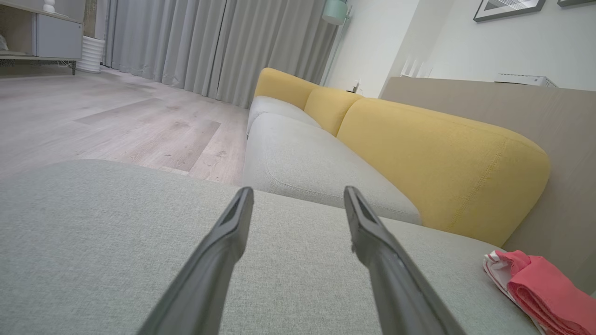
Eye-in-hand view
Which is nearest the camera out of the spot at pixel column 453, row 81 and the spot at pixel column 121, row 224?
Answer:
The spot at pixel column 121, row 224
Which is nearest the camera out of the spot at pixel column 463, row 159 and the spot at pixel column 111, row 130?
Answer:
The spot at pixel column 463, row 159
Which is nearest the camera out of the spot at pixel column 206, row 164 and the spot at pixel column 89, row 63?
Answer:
The spot at pixel column 206, row 164
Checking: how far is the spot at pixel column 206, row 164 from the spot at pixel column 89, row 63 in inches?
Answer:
Approximately 89.1 inches
